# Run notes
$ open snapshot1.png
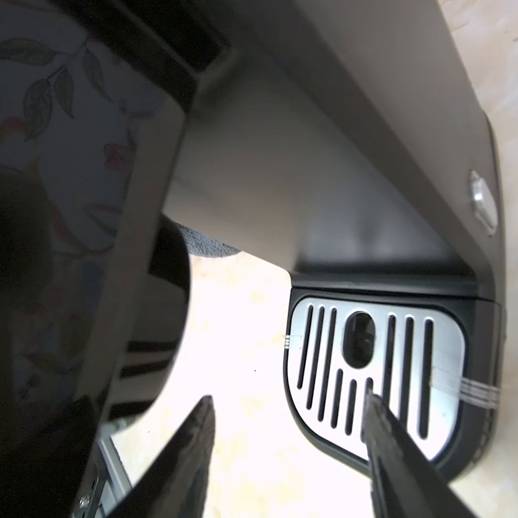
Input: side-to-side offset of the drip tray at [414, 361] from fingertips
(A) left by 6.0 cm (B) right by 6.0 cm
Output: (B)
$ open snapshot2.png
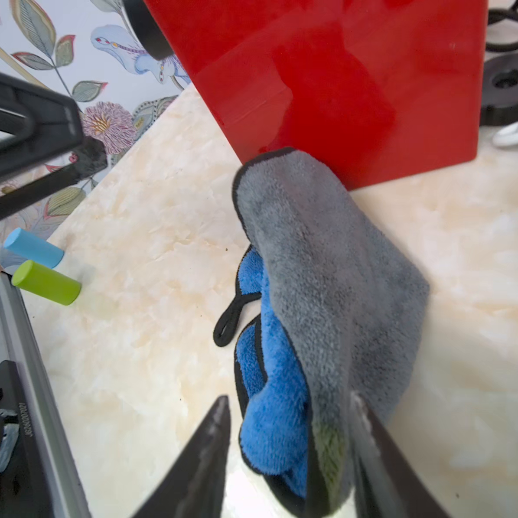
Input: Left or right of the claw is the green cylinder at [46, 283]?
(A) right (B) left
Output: (B)
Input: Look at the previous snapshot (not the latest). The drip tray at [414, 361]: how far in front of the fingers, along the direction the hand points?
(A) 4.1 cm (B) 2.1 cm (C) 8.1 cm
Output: (A)
